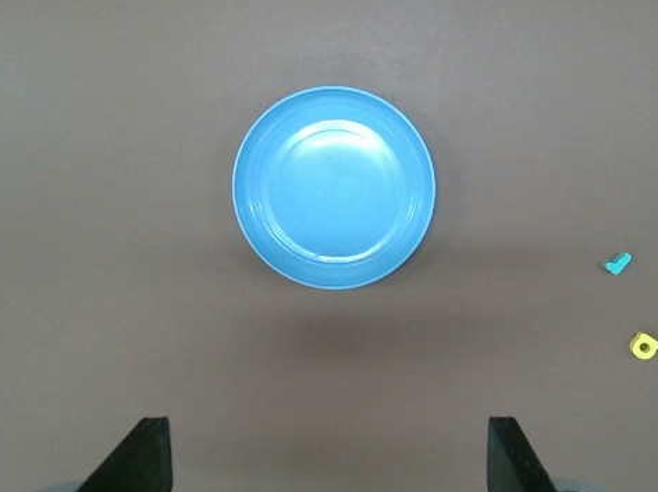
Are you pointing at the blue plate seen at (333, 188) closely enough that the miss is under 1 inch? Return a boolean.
false
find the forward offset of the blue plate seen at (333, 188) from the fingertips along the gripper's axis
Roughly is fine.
Estimated 38 centimeters.
